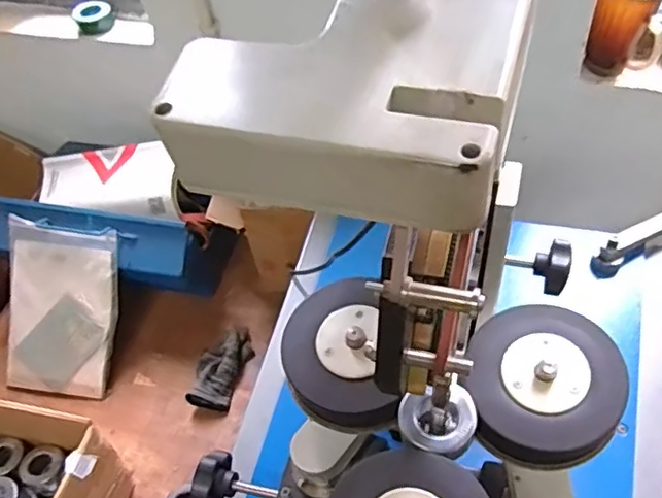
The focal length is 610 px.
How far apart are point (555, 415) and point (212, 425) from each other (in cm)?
64.6

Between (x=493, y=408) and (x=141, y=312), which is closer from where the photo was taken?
(x=493, y=408)

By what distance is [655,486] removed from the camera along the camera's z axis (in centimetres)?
62.4

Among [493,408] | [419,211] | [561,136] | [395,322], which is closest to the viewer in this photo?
[419,211]

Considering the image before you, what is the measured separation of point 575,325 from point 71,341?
811 millimetres

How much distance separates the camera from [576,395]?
0.473 m

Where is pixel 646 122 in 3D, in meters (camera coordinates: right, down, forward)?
(0.452, -0.176, 0.885)

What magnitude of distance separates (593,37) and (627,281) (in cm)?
32.9

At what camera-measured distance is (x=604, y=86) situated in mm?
880

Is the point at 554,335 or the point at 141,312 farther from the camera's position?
the point at 141,312

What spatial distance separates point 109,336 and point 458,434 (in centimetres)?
73.4

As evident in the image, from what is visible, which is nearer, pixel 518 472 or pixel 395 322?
pixel 395 322

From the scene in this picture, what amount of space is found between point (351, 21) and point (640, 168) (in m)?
0.828

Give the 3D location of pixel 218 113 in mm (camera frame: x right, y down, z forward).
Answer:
(-36, -43, 212)

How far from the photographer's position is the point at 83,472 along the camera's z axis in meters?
0.765

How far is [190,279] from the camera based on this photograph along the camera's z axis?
1.043 meters

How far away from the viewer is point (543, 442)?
46.7 centimetres

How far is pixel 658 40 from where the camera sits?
809 mm

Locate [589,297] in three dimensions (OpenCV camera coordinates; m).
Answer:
(0.342, 0.067, 0.790)

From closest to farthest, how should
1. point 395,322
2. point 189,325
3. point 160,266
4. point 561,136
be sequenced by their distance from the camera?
point 395,322 < point 561,136 < point 160,266 < point 189,325

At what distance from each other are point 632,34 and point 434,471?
0.658 metres

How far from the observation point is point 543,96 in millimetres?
888

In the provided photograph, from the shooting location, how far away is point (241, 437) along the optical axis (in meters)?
0.724
